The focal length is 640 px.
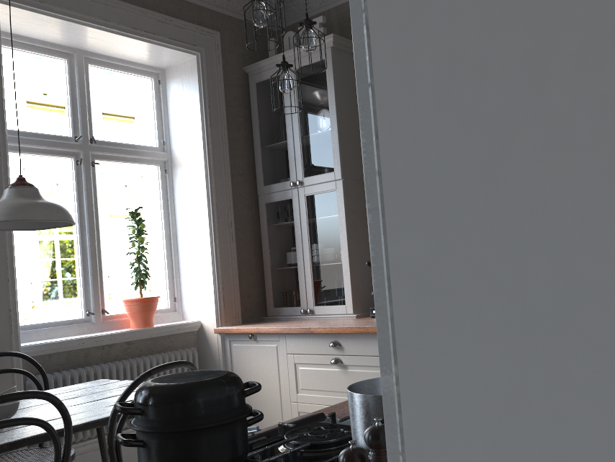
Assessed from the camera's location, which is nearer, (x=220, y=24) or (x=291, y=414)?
(x=291, y=414)

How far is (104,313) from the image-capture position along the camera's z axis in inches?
167

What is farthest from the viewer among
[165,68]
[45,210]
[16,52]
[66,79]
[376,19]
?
[16,52]

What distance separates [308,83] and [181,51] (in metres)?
0.90

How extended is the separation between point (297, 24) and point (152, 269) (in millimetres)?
4775

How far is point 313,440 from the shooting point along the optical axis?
3.79ft

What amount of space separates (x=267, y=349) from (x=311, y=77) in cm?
188

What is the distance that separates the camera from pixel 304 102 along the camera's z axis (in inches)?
177

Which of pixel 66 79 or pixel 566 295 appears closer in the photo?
pixel 566 295

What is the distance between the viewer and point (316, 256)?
4.43 metres

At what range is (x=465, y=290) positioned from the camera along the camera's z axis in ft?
1.22

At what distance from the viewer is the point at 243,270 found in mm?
4679

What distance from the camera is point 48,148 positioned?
13.4 feet

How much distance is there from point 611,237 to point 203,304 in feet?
14.2

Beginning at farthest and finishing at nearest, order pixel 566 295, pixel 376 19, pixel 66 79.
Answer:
pixel 66 79
pixel 376 19
pixel 566 295

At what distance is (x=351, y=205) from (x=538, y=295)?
398cm

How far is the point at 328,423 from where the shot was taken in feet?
4.40

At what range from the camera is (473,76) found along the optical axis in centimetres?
37

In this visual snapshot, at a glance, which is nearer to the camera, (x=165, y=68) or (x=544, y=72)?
(x=544, y=72)

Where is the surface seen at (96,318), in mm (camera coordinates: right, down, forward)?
(-1365, 569, 4167)

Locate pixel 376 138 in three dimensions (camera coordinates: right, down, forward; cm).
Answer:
(4, -6, 41)

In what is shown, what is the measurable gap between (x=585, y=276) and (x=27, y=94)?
837 centimetres

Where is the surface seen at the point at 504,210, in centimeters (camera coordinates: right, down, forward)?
(11, -1, 36)
